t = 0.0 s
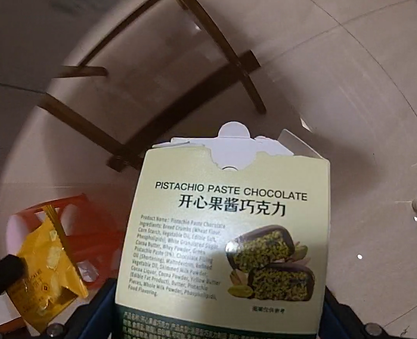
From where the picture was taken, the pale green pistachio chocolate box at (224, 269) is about 8.5 cm away.
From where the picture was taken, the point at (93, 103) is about 82.8 cm away.
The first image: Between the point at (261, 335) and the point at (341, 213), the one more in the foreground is the point at (261, 335).
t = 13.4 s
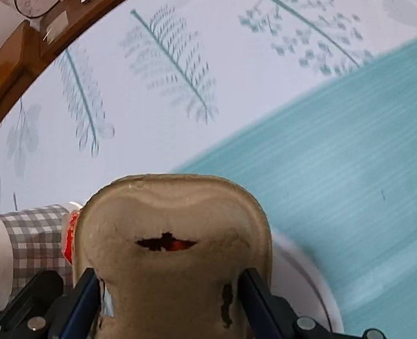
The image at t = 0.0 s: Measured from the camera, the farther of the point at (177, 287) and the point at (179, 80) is the point at (179, 80).
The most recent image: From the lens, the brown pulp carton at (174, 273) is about 7.5 cm away.
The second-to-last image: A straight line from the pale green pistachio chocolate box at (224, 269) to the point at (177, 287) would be 2.0 cm long.
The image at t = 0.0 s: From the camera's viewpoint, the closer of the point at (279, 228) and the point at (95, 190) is the point at (279, 228).
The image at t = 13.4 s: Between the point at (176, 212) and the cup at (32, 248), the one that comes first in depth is the point at (176, 212).
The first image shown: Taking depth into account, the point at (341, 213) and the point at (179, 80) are 58.7 cm apart.
